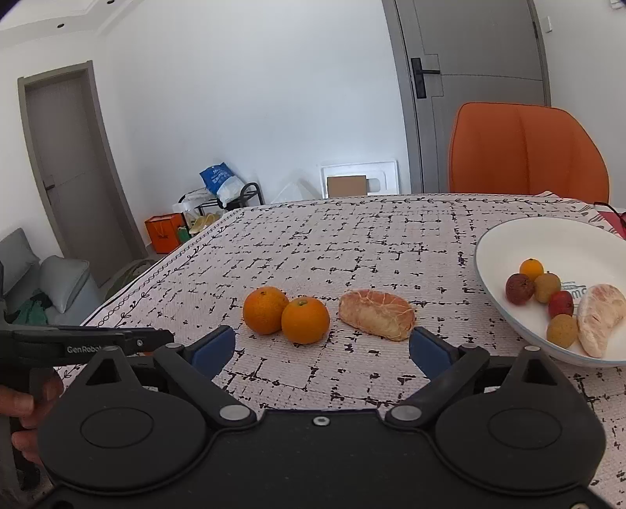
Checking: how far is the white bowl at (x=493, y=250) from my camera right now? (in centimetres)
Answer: 23.6cm
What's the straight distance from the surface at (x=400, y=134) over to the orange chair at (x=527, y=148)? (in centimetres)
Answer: 102.0cm
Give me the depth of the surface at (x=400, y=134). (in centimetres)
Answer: 150.8cm
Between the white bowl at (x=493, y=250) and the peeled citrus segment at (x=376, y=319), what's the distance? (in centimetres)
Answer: 12.8cm
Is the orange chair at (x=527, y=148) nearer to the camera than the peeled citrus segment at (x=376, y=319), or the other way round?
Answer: the peeled citrus segment
